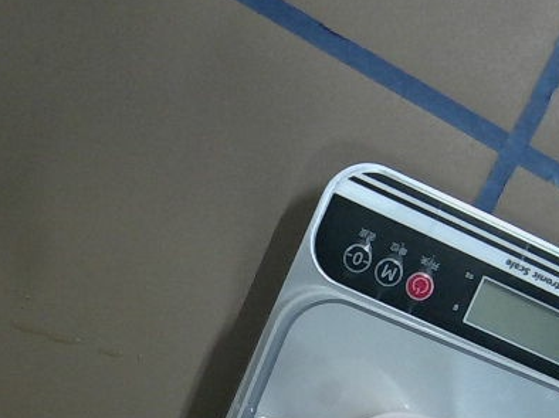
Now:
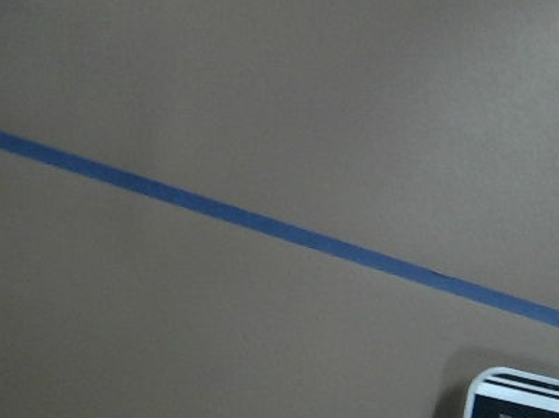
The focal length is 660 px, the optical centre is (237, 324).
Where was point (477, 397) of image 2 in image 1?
[335, 198]
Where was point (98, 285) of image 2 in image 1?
out of view
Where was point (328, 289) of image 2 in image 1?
[173, 17]
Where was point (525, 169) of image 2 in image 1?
out of view
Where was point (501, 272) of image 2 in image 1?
[416, 47]
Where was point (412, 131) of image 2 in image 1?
out of view
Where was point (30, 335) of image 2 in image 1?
out of view
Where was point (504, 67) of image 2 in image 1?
out of view
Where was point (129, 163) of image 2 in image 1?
out of view
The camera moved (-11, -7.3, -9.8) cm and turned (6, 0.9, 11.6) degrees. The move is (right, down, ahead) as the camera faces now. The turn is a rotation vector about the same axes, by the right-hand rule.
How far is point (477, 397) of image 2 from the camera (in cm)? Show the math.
Match in image 1: (335, 198)
Lens distortion: small
Without the rotation = (335, 198) rotated by (-6, -0.9, -11.6) degrees = (303, 253)
Shift in x = 303 − 477 = -174 px
Pixels from centre = 303 − 237 = 66 px
Depth = (focal length × move right − pixels from centre × move ahead) / shift = (660 × (-11) − 66 × (-9.8)) / (-174) = (-7260 − (-646.8)) / (-174) = -6613.2 / (-174) = 38.0 cm
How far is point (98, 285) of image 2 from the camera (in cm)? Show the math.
Match in image 1: out of view, so can't triangulate
Depth ≈ 38.5 cm
